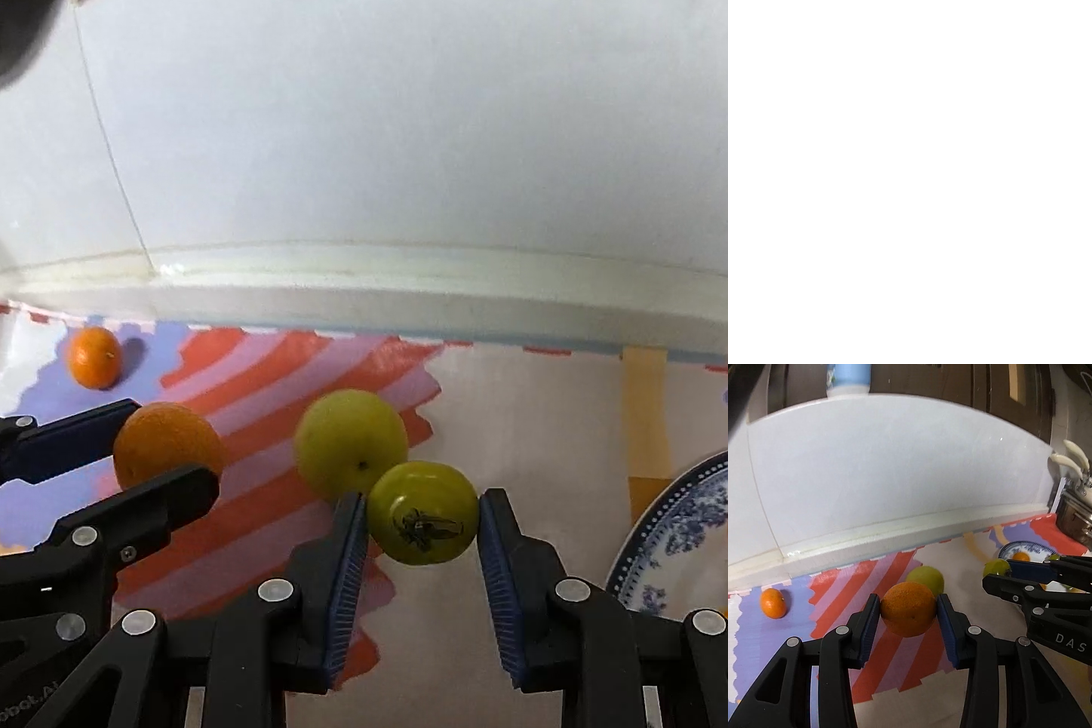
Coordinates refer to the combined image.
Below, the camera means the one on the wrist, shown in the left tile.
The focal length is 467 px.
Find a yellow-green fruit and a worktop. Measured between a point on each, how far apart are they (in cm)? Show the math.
Yellow-green fruit: pixel (350, 441), depth ≈ 17.5 cm
Worktop: pixel (537, 416), depth ≈ 22.4 cm
Offset in the image plane ≈ 8.4 cm
Depth offset = 22.4 − 17.5 = 4.9 cm
Straight-line distance = √(offset in the image plane² + depth offset²) = √(8.4² + 4.9²) = 9.7 cm
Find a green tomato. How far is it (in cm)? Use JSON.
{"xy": [423, 511], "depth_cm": 10.6}
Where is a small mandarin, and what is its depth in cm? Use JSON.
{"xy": [94, 355], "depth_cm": 24.7}
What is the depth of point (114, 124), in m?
0.206
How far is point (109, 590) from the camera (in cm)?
8.1
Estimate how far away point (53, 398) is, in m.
0.266
